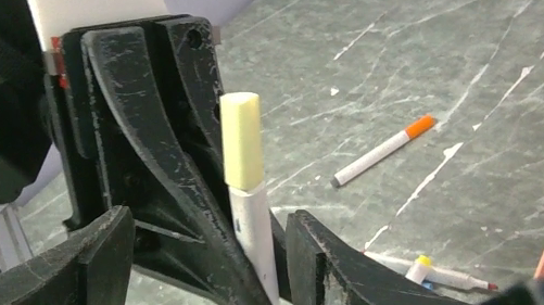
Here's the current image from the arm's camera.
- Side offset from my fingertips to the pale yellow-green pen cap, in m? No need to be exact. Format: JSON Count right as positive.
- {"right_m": 0.01}
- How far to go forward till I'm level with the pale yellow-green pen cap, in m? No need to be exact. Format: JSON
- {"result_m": 0.02}
